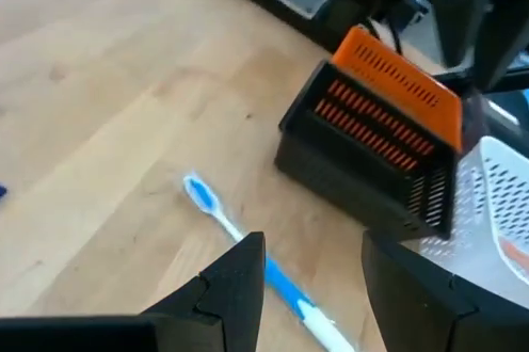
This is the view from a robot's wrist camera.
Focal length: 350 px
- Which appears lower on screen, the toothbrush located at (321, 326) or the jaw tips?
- the toothbrush located at (321, 326)
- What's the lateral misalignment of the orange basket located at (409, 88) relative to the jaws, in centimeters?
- right by 14.0 centimeters
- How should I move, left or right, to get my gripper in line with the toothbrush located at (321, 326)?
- right
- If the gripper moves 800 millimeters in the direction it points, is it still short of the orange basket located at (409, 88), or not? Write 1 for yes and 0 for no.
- 0
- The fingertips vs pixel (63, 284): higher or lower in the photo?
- higher
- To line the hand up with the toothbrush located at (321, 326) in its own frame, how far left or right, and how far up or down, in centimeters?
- right by 1.8 centimeters; down by 11.6 centimeters
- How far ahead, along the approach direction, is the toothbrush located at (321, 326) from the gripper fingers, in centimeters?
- roughly 8.9 centimeters
